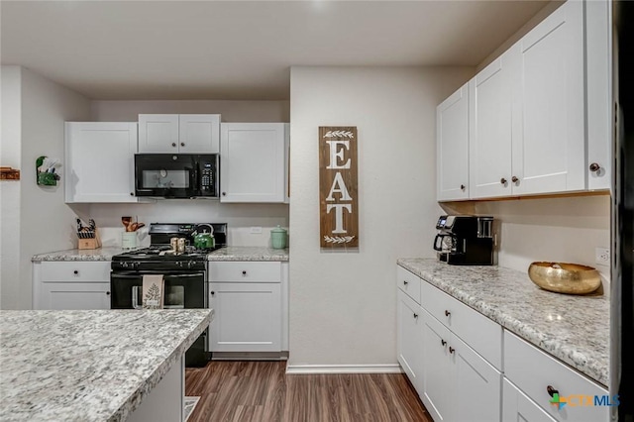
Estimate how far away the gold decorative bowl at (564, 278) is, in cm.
144.5
